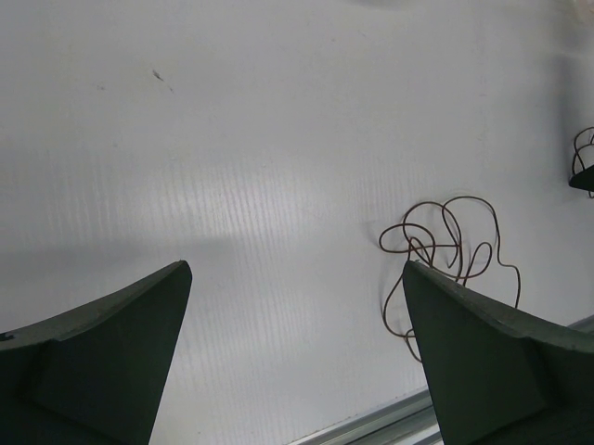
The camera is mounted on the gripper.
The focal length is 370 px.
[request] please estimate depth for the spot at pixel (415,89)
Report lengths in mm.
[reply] Maybe 315 millimetres.
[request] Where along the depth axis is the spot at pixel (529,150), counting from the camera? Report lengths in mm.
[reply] Roughly 386 millimetres.
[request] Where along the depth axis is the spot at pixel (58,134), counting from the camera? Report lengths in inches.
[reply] Its depth is about 8.1 inches.
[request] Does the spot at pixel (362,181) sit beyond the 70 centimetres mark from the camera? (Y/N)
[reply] N
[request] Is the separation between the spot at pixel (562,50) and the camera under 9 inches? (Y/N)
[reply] N
